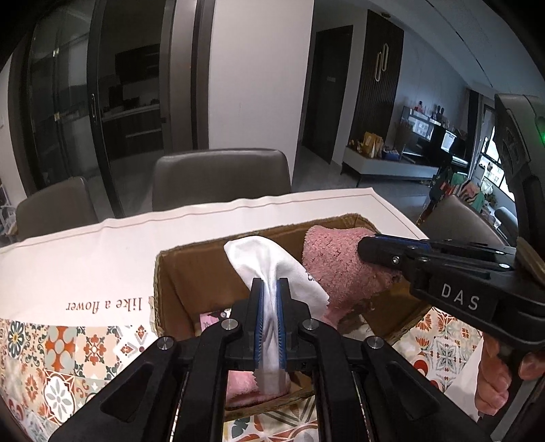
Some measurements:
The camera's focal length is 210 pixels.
How far off is the surface at (273, 79) from whoever took this picture? Reply in plain English.
Answer: Its depth is about 98.9cm.
How far off is the white cloth @ (258, 255) from whoever took this picture? Reply in plain English.
Answer: Its depth is about 12.3cm.
How far off is the surface at (333, 214) from whoever took this picture? Reply in plain English.
Answer: Its depth is about 51.0cm.
How far off is the surface at (255, 132) from whoever took this picture? Reply in plain English.
Answer: Its depth is about 118.6cm.
How far off is the surface at (362, 171) from whoever took this picture? Reply in plain English.
Answer: Its depth is about 211.8cm.
How far off is the surface at (167, 287) from whoever took this picture? Reply in plain English.
Answer: Its depth is about 16.8cm.
